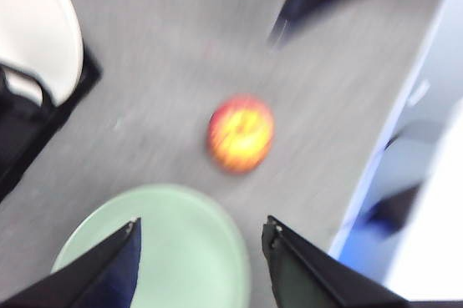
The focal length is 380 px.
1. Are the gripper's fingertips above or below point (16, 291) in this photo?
above
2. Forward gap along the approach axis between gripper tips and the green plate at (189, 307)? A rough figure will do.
19 cm
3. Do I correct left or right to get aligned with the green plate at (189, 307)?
left
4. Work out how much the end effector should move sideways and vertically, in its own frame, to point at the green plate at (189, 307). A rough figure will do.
1 cm to the left; 20 cm down
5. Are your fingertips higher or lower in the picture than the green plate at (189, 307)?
higher
